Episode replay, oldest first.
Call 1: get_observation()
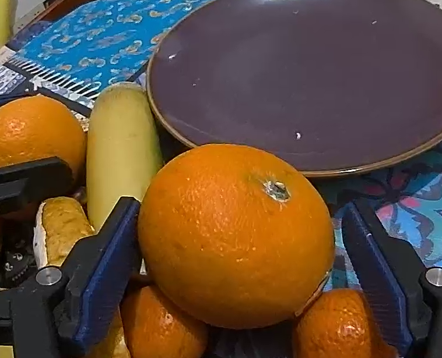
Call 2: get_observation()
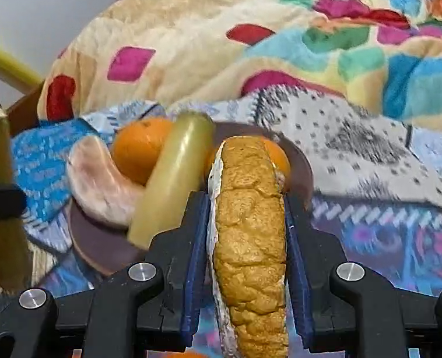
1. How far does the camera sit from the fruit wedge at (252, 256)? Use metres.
0.097
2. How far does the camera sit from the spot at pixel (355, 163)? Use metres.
0.281
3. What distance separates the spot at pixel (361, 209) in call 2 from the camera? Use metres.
0.256
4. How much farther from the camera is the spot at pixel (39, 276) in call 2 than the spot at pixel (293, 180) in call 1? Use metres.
0.144
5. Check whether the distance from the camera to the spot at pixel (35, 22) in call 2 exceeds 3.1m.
No.
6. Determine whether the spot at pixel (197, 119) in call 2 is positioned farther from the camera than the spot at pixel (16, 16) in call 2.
No.
